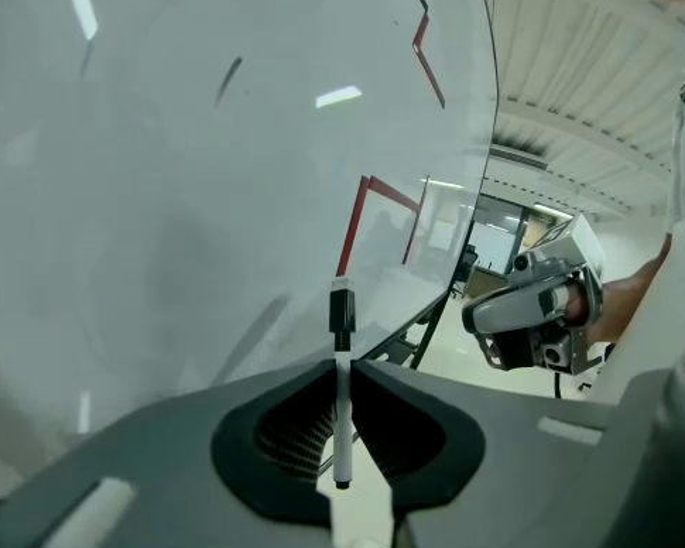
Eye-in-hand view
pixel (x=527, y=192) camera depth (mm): 3222
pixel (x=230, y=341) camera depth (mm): 112
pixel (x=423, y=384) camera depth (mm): 79
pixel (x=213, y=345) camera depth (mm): 104
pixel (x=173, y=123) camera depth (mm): 53
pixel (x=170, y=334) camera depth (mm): 82
